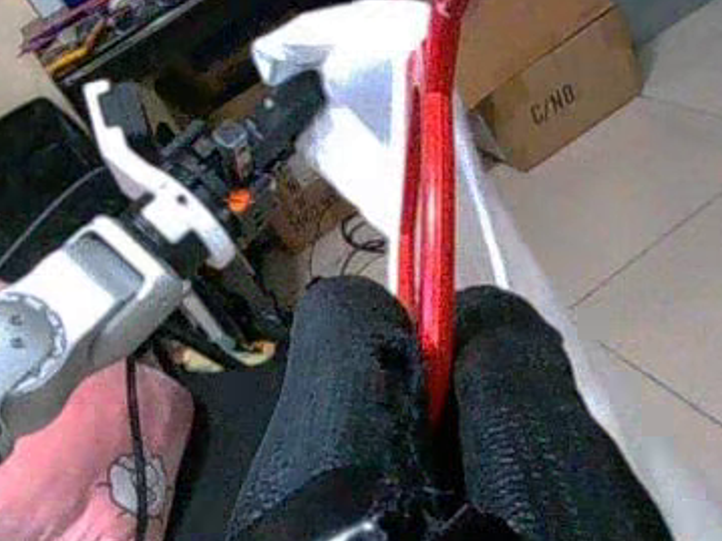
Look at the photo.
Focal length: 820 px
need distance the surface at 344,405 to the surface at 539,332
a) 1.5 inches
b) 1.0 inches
b
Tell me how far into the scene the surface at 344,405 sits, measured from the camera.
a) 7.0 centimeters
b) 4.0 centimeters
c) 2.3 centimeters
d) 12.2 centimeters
a
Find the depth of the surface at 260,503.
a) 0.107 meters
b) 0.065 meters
b
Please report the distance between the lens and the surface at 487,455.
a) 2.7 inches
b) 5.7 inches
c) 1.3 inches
a
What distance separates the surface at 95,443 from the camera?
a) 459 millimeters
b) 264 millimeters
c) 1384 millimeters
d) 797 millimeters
d
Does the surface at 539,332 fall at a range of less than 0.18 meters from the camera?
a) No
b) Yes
b
